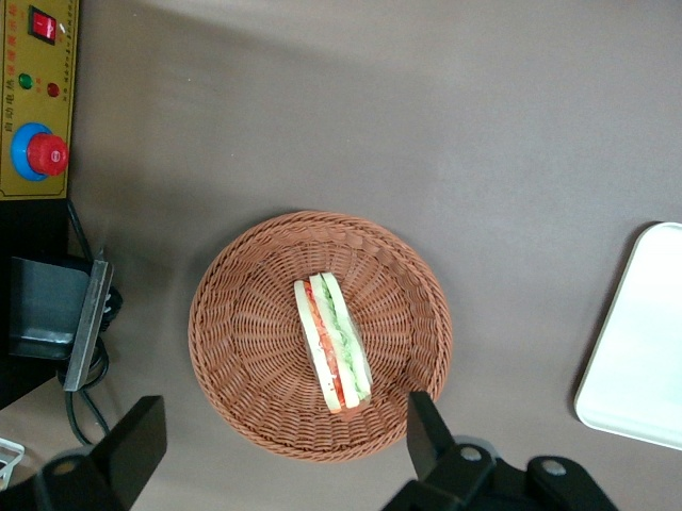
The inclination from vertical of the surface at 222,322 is 30 deg.
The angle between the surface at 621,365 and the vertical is 89 deg.
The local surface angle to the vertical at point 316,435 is 37 deg.
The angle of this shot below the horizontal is 81 deg.
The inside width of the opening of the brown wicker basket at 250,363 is 0.272m.
